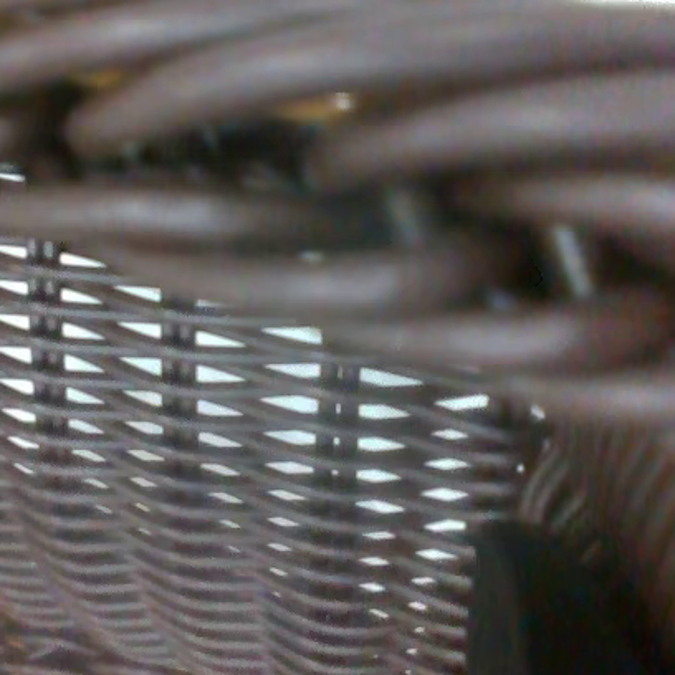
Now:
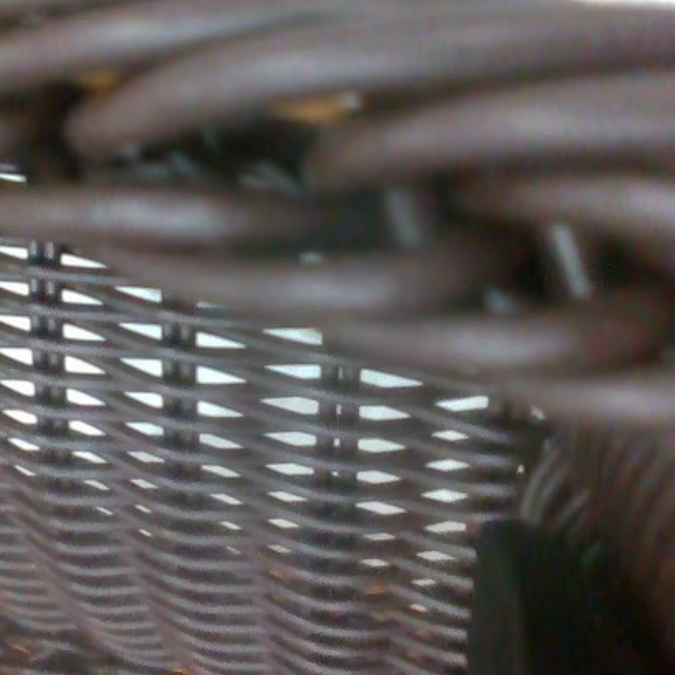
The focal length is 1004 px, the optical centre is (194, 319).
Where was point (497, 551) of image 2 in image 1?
on the gripper
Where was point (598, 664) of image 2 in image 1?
on the gripper
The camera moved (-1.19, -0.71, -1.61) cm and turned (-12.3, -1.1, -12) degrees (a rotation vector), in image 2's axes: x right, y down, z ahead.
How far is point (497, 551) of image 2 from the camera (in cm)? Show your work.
Same point in image 1: it moves with the camera, so can't triangulate
Depth ≈ 11.6 cm
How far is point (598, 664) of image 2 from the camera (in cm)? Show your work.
Same point in image 1: it moves with the camera, so can't triangulate
Depth ≈ 9.2 cm
